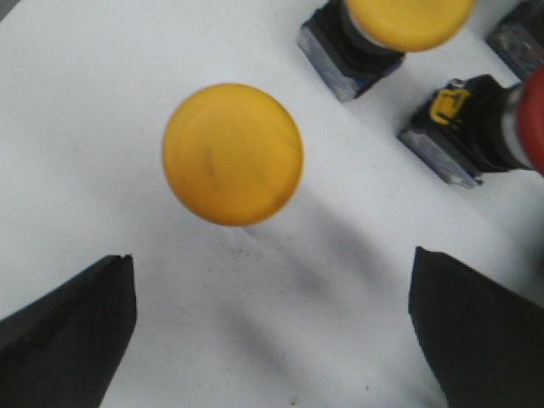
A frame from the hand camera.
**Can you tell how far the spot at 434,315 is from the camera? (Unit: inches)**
about 4.1 in

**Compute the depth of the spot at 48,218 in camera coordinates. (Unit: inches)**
about 7.0 in

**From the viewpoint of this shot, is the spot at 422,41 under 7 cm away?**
no

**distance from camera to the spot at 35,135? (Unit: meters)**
about 0.177 m

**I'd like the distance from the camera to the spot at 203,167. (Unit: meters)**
about 0.110 m

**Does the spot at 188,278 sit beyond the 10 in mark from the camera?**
no

